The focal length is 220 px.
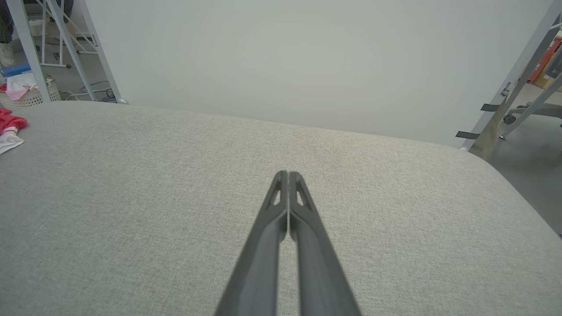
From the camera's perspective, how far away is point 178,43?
626mm

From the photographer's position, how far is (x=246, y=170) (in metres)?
0.322

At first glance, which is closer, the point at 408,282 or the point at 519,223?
the point at 408,282

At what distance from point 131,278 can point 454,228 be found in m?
0.371

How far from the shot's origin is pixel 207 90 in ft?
2.316

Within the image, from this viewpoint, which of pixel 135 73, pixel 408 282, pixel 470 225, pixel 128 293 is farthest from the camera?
pixel 135 73

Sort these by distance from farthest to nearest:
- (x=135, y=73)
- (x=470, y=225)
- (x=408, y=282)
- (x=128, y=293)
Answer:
(x=135, y=73) > (x=470, y=225) > (x=408, y=282) > (x=128, y=293)

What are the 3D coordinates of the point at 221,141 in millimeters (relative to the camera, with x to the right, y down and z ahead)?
(-101, -28, 380)

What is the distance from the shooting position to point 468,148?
0.667 m

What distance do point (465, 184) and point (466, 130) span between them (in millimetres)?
415

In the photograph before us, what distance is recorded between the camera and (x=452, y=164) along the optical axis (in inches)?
15.24

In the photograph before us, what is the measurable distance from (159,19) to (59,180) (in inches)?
20.66

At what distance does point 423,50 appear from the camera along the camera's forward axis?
1.732 feet

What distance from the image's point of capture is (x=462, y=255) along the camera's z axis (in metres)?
0.239

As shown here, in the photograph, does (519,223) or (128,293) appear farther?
(519,223)

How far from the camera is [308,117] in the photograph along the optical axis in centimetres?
70.1

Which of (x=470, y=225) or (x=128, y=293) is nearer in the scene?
(x=128, y=293)

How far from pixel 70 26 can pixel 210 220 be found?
318.1cm

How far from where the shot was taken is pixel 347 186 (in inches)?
12.19

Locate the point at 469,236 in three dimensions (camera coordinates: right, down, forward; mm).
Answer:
(237, 98, 259)

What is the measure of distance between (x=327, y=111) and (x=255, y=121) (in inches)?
11.65

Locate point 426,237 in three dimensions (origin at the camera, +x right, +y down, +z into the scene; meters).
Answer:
(0.177, 0.096, 0.253)

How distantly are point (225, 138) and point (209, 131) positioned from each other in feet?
0.132
